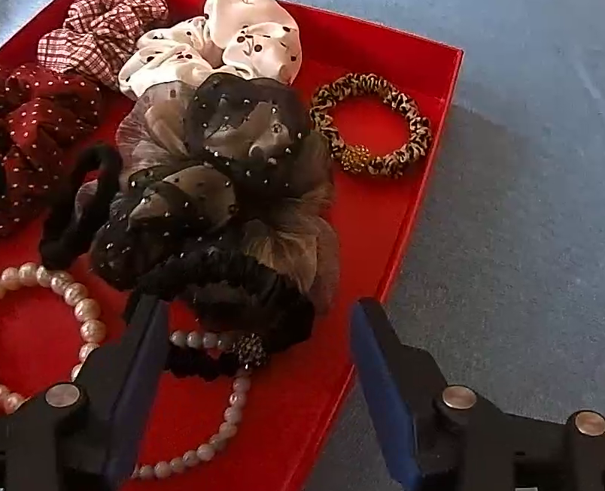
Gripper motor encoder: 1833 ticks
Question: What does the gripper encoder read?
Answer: The gripper motor encoder reads 1833 ticks.

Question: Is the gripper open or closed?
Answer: Open

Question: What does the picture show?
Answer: A robot gripper is over a red tray holding assorted scrunchies and beaded bands, on a blue-grey surface.

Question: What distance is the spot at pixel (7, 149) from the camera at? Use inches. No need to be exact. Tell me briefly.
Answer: Measured from the camera, the spot at pixel (7, 149) is 7 inches away.

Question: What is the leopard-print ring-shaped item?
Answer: A hair scrunchie

